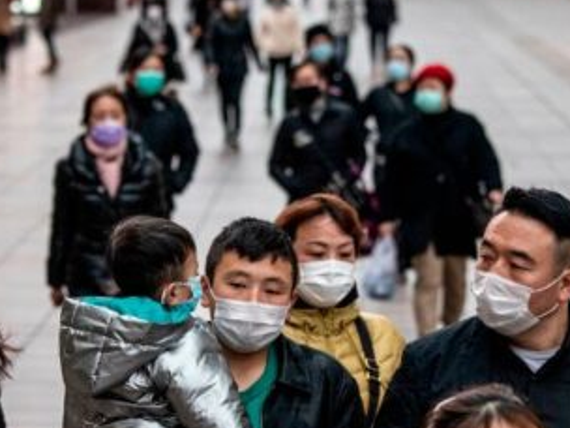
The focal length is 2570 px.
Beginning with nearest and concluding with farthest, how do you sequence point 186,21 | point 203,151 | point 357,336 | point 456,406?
point 456,406 < point 357,336 < point 203,151 < point 186,21

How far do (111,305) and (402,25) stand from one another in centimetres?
5144

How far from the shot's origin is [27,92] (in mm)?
37107

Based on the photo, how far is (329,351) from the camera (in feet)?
23.1

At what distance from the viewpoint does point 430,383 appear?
5.72m

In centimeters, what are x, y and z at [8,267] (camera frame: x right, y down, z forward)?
(-200, 39, 1856)

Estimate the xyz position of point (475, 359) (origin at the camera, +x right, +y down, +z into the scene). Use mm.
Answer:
(425, 325, 5743)

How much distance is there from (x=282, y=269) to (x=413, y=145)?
7.60m

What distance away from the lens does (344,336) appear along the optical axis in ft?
23.2

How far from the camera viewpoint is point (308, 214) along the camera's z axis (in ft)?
23.8

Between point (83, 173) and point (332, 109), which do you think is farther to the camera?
point (332, 109)

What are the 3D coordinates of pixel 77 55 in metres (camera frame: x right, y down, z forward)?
(-3.76, -2.87, 46.58)

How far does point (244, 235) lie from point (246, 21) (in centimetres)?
2307

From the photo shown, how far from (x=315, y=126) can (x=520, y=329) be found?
31.6 feet

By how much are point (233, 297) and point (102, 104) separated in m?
5.90

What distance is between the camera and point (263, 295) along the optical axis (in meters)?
6.06

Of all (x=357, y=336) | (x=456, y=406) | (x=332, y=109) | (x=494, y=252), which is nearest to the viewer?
(x=456, y=406)

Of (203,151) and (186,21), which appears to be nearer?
(203,151)

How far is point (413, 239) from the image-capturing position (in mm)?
13637

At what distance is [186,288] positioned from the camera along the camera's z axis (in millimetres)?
5924

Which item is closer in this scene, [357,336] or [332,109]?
[357,336]

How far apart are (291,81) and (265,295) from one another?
387 inches

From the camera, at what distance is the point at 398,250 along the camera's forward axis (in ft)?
48.1
